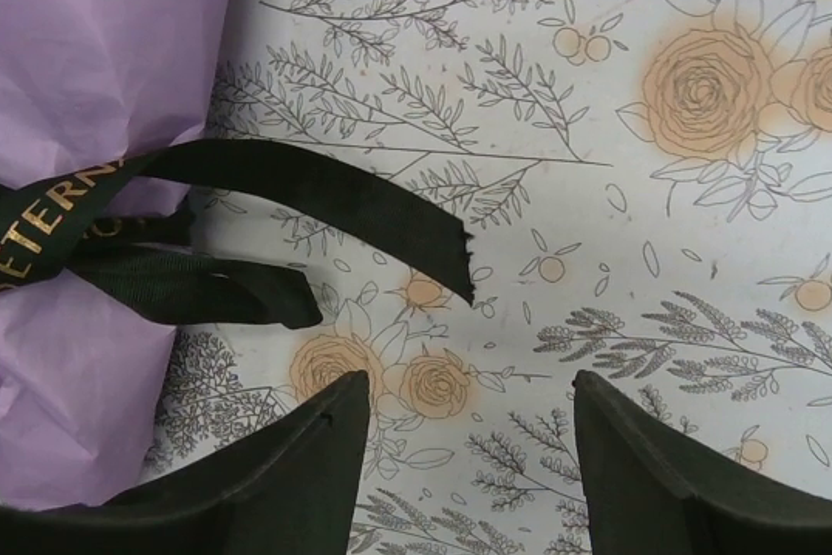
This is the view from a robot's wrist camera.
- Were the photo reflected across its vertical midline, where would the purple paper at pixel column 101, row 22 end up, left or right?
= right
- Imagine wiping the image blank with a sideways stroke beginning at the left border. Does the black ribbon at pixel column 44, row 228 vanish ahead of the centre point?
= yes
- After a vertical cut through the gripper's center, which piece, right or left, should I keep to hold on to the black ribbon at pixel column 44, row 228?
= left
